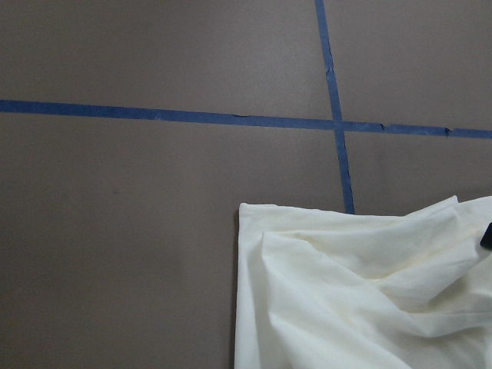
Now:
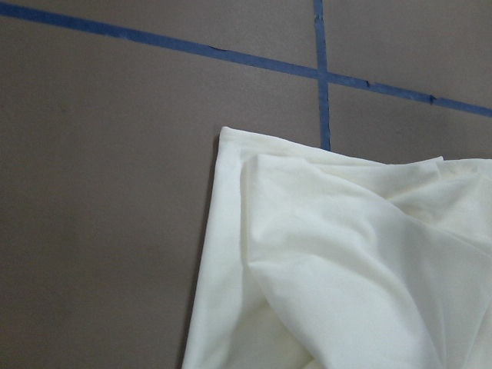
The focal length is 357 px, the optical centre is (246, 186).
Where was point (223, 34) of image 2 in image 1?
[244, 101]
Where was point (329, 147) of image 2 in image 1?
[351, 193]
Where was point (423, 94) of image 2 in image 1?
[438, 128]
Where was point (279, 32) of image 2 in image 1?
[294, 91]
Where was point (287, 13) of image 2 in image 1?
[300, 71]
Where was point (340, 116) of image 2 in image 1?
[357, 162]
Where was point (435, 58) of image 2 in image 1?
[448, 89]
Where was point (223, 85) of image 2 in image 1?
[247, 149]
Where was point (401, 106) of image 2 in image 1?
[417, 143]
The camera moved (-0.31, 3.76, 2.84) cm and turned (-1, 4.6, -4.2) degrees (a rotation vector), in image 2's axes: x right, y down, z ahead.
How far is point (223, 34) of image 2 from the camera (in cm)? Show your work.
Match in image 1: (244, 101)
Lens distortion: small
Corrected for the turn = (244, 101) rotated by (1, -4.6, 4.2) degrees = (222, 93)
Shift in y = 93 - 34 = 59 px
Pixels from centre = 93 - 186 = -93 px
Depth = (focal length * move down - pixels from centre * move ahead) / shift = (357 * 3.76 - (-93) * 2.84) / 59 = (1342.32 - (-264.12)) / 59 = 1606.44 / 59 = 27.2 cm
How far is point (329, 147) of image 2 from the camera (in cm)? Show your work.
Match in image 1: (351, 193)
Lens distortion: small
Corrected for the turn = (351, 193) rotated by (1, -4.6, 4.2) degrees = (320, 193)
Shift in y = 193 - 147 = 46 px
Pixels from centre = 193 - 186 = 7 px
Depth = (focal length * move down - pixels from centre * move ahead) / shift = (357 * 3.76 - 7 * 2.84) / 46 = (1342.32 - 19.88) / 46 = 1322.44 / 46 = 28.7 cm
